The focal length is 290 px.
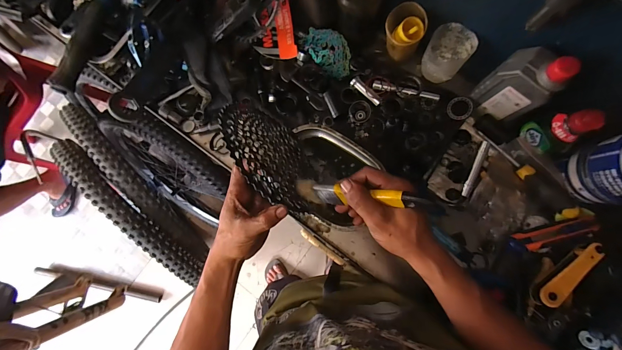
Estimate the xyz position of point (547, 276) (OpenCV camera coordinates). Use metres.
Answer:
(0.373, 0.160, 0.451)

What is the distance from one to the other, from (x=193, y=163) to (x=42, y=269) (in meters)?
1.224

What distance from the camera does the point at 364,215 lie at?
323 millimetres

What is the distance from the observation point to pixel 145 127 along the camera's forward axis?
0.817 metres

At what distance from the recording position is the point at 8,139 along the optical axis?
3.657ft

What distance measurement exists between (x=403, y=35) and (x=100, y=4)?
0.544 m

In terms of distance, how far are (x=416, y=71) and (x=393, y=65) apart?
0.047m

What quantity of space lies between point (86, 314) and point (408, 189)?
40.07 inches

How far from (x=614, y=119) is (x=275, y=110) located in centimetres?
53.5

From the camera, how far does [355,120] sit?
1.838 feet

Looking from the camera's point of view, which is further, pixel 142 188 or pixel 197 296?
pixel 142 188

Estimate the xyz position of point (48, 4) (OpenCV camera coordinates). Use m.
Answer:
(-0.494, -0.320, 0.539)

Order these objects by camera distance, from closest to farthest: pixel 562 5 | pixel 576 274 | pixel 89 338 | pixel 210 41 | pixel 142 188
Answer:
pixel 562 5
pixel 576 274
pixel 210 41
pixel 142 188
pixel 89 338

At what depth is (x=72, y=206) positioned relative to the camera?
1476 mm

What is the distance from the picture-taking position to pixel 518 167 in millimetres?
509

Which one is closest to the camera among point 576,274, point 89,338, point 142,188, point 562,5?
point 562,5

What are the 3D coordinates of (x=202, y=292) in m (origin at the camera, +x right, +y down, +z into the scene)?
(-0.141, 0.152, 0.372)

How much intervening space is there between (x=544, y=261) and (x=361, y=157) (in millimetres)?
350

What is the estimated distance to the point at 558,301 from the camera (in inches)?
16.87

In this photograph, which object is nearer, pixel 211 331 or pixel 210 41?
pixel 211 331

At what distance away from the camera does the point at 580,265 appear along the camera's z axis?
17.25 inches

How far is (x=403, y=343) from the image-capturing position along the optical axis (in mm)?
307

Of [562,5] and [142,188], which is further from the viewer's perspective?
[142,188]
